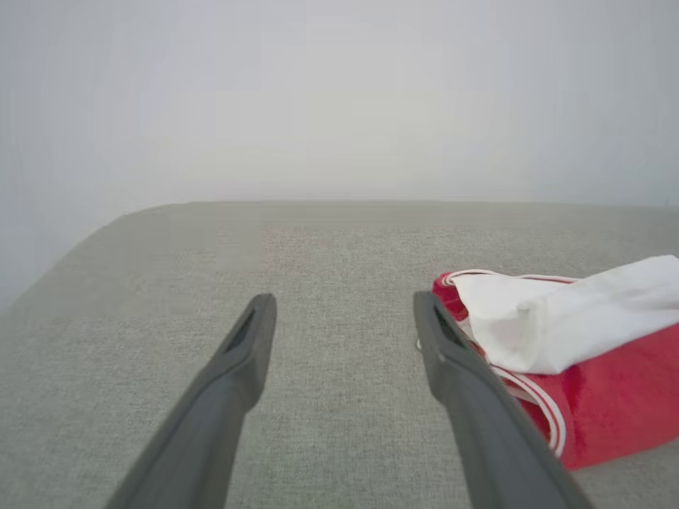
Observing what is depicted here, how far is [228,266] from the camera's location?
1.078ft

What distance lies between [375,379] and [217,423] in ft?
0.544

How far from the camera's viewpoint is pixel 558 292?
0.641ft

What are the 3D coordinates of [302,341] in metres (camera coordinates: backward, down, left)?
(-0.248, 0.060, 0.025)

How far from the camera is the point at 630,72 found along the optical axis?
1.667 ft

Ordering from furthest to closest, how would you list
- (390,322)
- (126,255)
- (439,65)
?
(439,65)
(126,255)
(390,322)

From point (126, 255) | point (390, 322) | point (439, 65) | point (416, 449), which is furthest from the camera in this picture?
point (439, 65)

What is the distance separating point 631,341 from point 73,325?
0.389 metres

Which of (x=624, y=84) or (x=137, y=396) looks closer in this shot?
(x=137, y=396)

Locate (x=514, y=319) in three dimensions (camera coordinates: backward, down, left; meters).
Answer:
(-0.196, 0.037, -0.101)

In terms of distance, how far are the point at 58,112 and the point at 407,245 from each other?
618 millimetres

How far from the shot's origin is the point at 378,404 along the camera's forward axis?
0.207 metres

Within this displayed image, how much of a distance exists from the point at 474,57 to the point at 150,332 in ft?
1.811

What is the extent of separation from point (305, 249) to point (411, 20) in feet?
1.252

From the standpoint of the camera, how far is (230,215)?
1.398 ft

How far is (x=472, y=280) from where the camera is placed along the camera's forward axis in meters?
0.224

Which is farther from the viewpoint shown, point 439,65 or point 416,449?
point 439,65

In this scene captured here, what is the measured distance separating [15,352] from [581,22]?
2.486 ft

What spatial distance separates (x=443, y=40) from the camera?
49.3cm

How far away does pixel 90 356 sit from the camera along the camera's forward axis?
0.253 metres

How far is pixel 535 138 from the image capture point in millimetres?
571

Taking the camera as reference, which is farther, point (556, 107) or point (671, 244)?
point (556, 107)

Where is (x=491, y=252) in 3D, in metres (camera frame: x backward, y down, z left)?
(-0.323, -0.002, -0.144)
